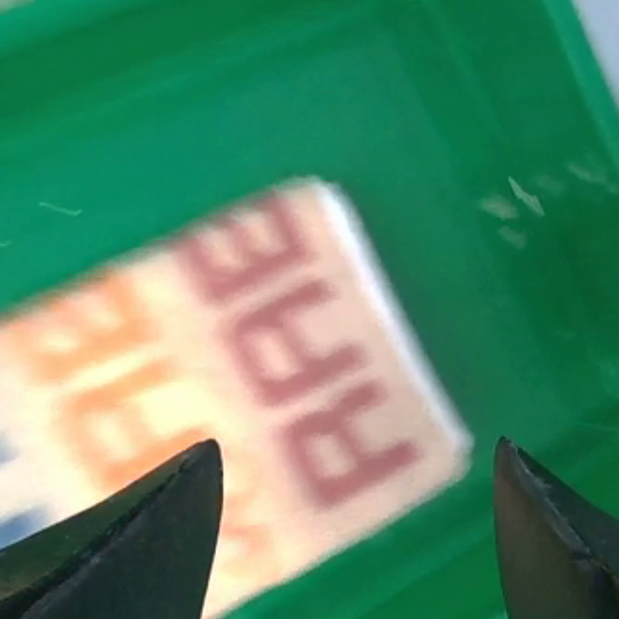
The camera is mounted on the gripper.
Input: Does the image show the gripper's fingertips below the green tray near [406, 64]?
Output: yes
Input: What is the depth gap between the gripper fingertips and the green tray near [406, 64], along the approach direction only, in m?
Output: about 0.206 m
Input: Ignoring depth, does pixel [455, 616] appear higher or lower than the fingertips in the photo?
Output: lower
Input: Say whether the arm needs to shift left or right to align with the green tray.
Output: right
